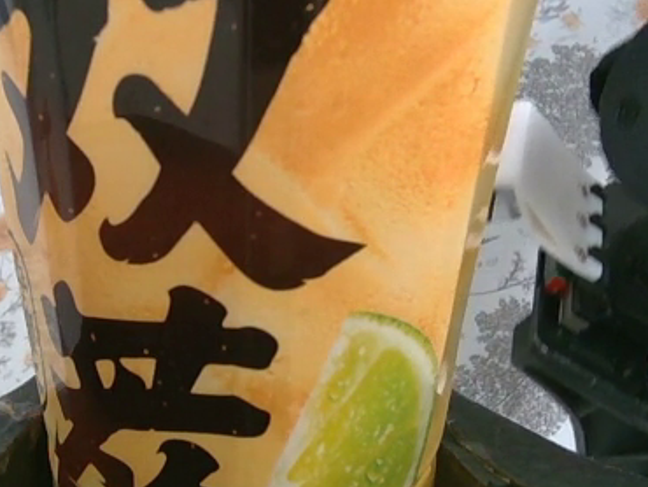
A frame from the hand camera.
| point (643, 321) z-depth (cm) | 26.0 |
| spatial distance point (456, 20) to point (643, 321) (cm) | 23.2 |
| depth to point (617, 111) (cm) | 20.1 |
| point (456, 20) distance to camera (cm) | 5.7 |
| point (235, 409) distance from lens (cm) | 6.7 |
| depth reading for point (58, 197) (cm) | 6.1 |
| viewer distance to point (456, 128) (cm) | 6.2 |
